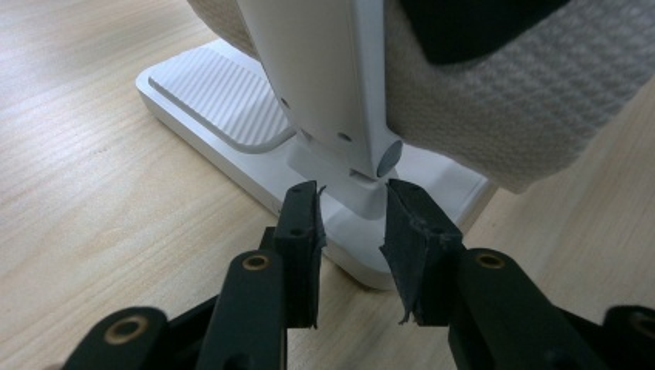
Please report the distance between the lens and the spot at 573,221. 13.6 cm
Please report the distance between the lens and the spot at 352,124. 8.1 cm
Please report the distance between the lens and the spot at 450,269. 7.0 cm
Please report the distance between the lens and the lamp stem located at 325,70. 7.1 cm
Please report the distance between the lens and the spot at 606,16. 5.1 cm
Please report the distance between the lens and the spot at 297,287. 6.8 cm
